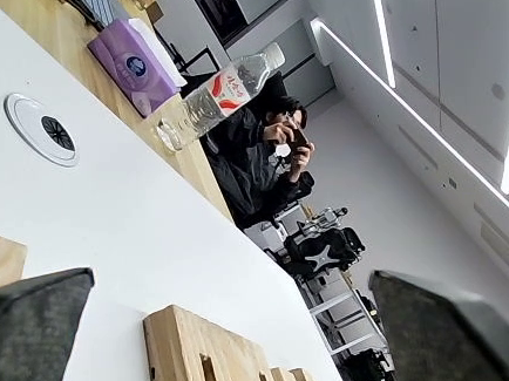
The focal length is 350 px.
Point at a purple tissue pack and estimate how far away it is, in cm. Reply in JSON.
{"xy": [121, 50], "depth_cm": 52.3}
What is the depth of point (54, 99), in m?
0.31
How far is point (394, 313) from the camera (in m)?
0.08
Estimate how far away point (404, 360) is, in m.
0.08
